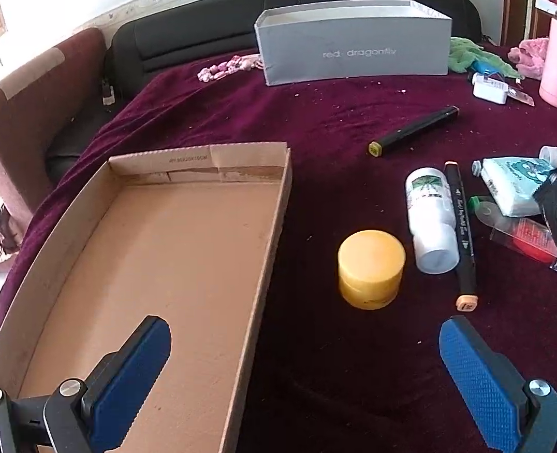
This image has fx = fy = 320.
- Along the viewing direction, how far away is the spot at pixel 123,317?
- 205 mm
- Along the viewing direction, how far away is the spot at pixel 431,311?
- 176 mm
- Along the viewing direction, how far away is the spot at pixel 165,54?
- 1266 mm
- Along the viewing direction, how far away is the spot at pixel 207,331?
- 190 mm
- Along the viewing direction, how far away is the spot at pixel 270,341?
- 184 mm
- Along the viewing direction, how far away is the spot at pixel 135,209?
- 288 mm
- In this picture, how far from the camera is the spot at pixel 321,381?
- 161 mm
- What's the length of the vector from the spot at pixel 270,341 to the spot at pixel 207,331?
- 41 mm
